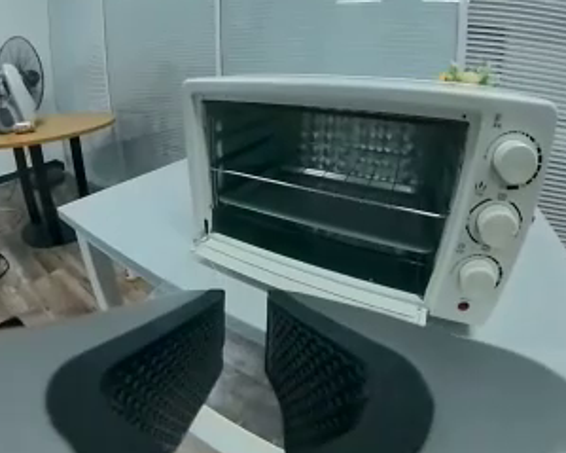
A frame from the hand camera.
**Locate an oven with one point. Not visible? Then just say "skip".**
366,184

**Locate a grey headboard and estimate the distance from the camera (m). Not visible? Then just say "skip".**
skip

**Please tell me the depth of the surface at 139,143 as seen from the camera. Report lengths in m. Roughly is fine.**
About 1.78 metres.

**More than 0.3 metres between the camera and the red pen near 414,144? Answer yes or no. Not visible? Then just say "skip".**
skip

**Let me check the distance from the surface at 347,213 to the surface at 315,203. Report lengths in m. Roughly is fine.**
About 0.05 metres.

